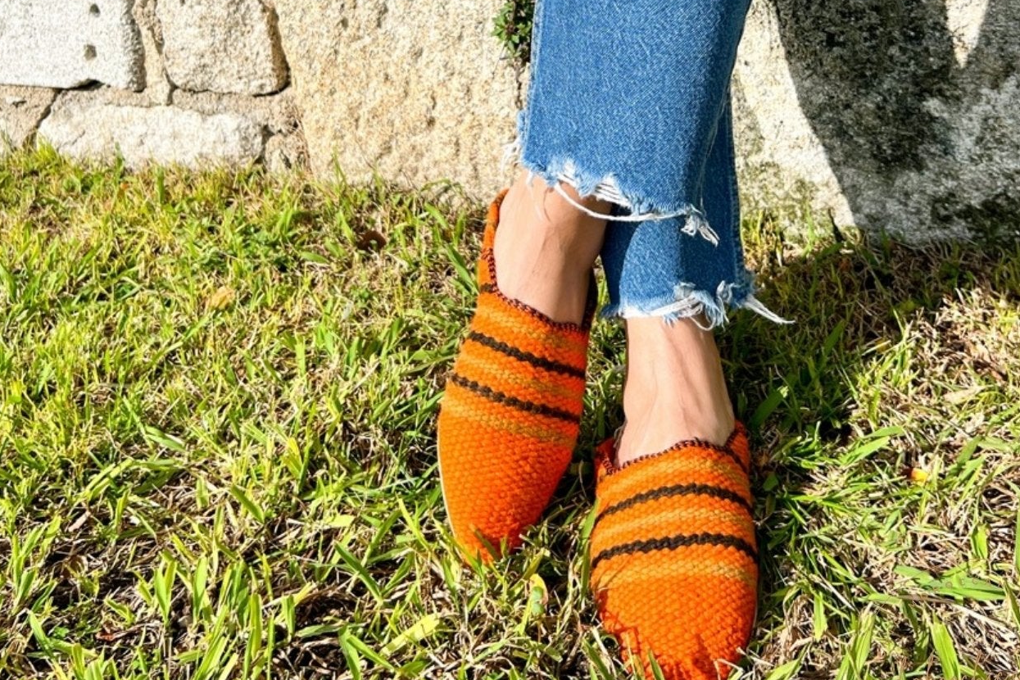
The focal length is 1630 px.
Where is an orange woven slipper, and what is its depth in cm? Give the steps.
Pixel: (507, 412)
Edge pixels: (486, 560), (504, 190)
Size in pixels = √((504 - 486)² + (560 - 190)²) = 370 px
Physical size ≈ 23.0 cm
Depth = focal length · physical size / size in pixels = 1630 · 23.0 / 370 = 101.3 cm
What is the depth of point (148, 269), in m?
1.359
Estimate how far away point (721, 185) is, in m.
1.057
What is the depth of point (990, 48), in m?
1.160
